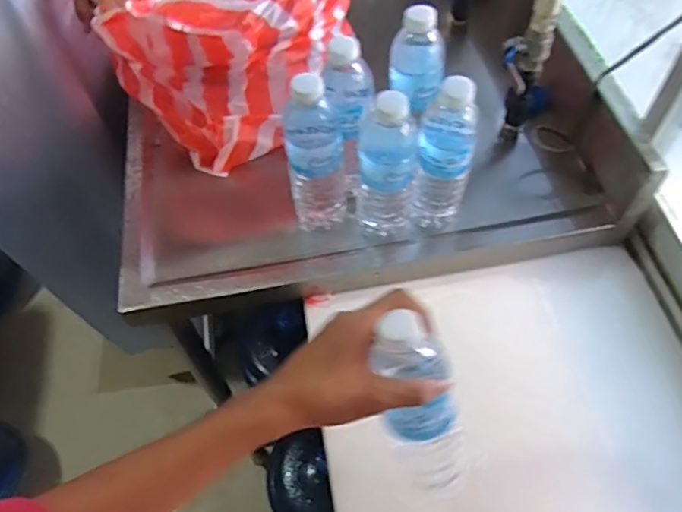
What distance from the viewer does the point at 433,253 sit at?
684mm

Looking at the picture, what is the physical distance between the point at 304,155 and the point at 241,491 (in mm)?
1014

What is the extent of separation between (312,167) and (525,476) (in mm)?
387

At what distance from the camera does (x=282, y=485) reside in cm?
100.7

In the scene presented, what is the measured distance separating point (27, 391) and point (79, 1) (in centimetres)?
114.3

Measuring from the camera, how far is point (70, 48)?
835 millimetres

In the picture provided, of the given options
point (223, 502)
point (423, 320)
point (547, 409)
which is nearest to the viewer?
point (423, 320)

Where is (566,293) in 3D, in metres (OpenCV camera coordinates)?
(0.269, 0.045, 0.664)

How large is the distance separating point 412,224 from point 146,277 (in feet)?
1.067

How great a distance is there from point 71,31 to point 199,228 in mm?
366

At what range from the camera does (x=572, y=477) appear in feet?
1.831

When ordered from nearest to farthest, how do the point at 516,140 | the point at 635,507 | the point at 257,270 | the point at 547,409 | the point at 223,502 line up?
the point at 635,507
the point at 547,409
the point at 257,270
the point at 516,140
the point at 223,502

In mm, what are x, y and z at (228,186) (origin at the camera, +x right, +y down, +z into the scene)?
(-152, -94, 757)

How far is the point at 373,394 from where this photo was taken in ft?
1.266

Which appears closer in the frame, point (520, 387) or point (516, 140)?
point (520, 387)

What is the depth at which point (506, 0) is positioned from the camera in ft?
3.144

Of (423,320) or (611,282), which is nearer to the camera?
(423,320)

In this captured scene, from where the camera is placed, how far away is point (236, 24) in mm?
613

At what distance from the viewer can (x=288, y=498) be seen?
0.995 metres

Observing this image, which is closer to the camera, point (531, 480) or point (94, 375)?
point (531, 480)

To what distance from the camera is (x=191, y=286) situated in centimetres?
64.3

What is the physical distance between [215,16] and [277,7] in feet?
0.244

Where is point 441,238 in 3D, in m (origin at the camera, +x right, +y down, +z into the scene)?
(0.124, -0.021, 0.688)
